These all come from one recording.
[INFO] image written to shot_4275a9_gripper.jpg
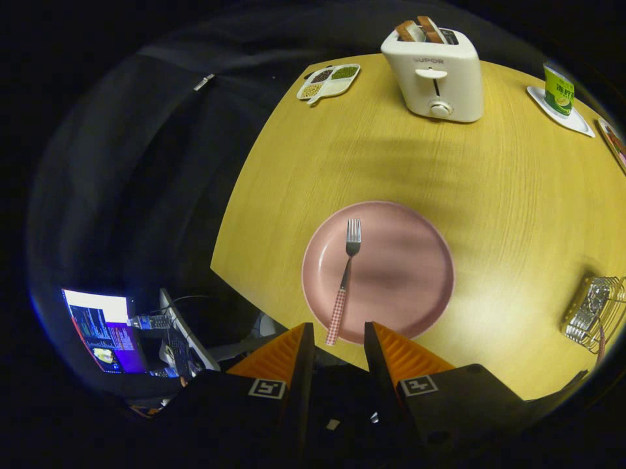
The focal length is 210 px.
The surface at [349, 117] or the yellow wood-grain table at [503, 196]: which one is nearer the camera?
the yellow wood-grain table at [503, 196]
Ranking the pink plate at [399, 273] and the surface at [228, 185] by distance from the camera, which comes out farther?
the surface at [228, 185]
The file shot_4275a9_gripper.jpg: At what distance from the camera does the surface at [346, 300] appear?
28.4 cm
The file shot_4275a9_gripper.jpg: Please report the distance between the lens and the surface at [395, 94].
31.1 cm
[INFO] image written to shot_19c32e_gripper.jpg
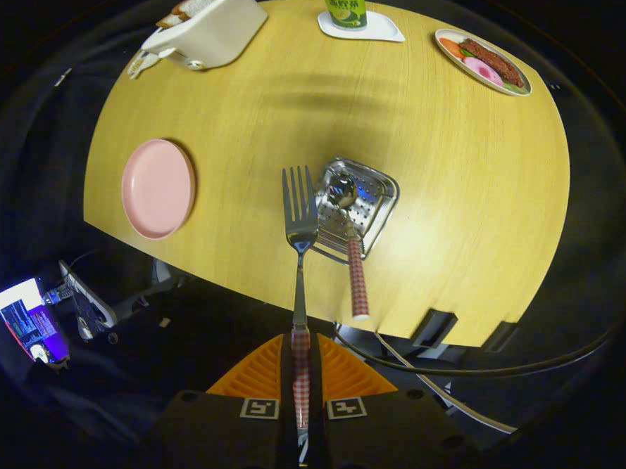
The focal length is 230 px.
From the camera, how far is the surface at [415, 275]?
30.3 cm
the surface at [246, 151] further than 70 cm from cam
nope
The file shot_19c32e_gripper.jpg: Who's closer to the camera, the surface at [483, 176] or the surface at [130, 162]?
the surface at [483, 176]
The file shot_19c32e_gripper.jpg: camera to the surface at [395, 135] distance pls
26.9 cm
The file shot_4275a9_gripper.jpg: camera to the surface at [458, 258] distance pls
21.2 cm
